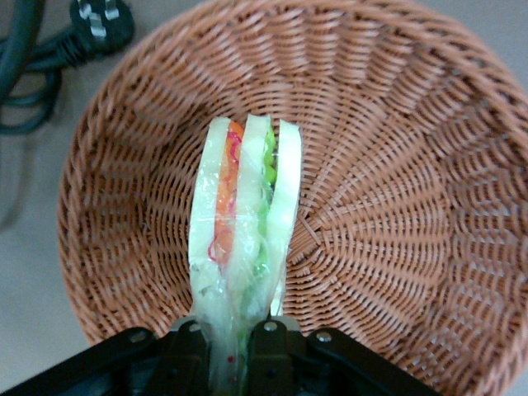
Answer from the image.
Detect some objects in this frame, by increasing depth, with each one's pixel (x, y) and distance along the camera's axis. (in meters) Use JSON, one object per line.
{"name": "black power plug", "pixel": [98, 29], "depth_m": 0.207}
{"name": "brown wicker basket", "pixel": [410, 240], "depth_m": 0.213}

